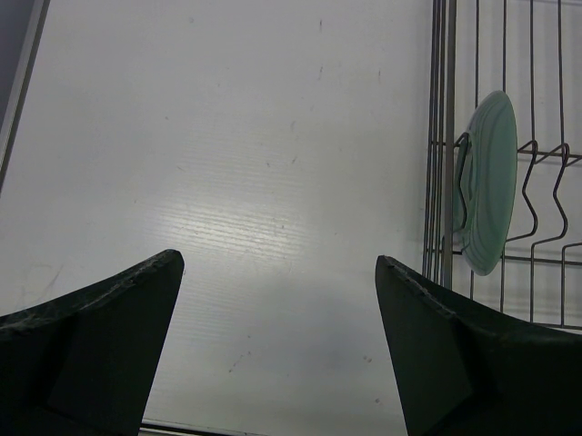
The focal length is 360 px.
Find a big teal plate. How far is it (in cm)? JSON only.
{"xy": [489, 168], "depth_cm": 24.2}
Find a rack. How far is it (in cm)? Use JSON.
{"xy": [439, 250], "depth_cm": 35.6}
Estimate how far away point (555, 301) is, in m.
0.35
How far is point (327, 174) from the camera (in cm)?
36.9
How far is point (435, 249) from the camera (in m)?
0.36
